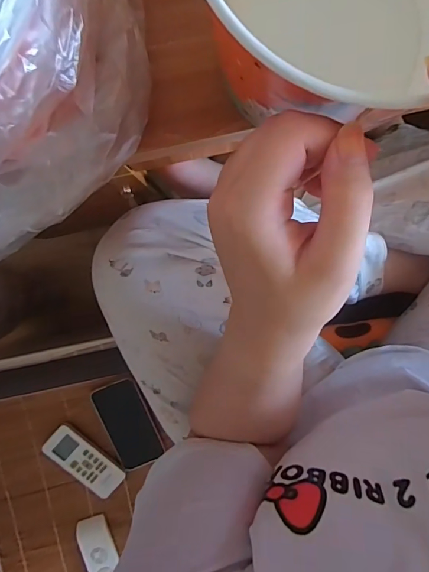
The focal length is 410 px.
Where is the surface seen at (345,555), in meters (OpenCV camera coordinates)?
(0.080, 0.165, 0.249)

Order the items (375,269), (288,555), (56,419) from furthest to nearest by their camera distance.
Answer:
(56,419)
(375,269)
(288,555)

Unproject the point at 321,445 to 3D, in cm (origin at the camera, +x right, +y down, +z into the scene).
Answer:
(8.9, 13.3, 33.8)

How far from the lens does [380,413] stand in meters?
0.370

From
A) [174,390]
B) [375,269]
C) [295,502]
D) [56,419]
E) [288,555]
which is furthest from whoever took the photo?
[56,419]

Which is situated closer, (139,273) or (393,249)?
(139,273)

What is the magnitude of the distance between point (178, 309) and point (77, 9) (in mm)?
269

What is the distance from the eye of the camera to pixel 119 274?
15.43 inches

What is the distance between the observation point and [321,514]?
0.271m

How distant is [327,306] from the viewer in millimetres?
202

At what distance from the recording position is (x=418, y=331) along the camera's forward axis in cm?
51.4

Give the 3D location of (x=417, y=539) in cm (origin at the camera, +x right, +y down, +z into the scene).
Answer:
(12.6, 15.7, 25.2)

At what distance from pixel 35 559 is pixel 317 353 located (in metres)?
0.584

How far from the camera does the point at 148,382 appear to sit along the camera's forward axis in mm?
453

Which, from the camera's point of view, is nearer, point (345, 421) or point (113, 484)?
point (345, 421)

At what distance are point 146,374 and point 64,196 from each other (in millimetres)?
247

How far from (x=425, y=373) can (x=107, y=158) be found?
383 mm

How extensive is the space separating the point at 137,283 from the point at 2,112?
0.243 m

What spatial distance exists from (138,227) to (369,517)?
0.307m

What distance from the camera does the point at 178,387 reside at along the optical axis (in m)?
0.440

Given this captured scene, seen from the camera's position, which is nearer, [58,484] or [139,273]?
[139,273]

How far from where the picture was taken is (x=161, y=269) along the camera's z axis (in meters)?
0.389

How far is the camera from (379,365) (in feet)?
1.523
